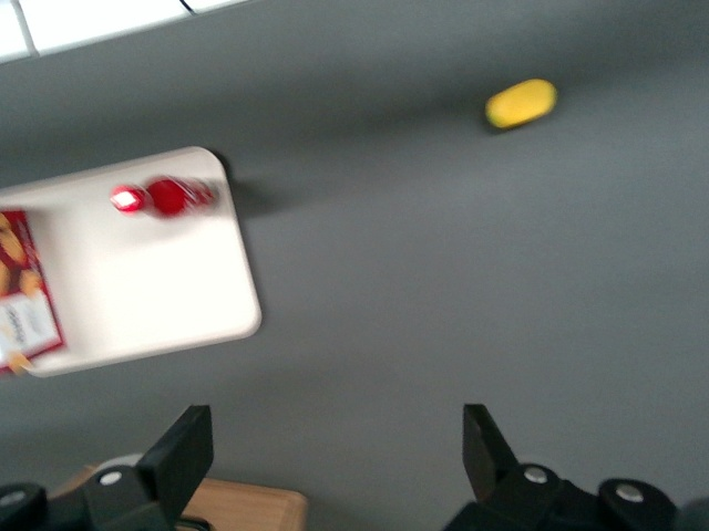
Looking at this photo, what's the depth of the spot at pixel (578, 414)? Approx. 23.7 inches
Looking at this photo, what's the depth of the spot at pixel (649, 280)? Approx. 22.5 inches
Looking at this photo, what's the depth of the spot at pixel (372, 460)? Approx. 24.5 inches
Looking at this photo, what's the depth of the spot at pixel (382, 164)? Approx. 22.4 inches
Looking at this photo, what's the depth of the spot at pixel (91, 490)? Approx. 3.7 inches
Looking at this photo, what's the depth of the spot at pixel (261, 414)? Approx. 24.4 inches
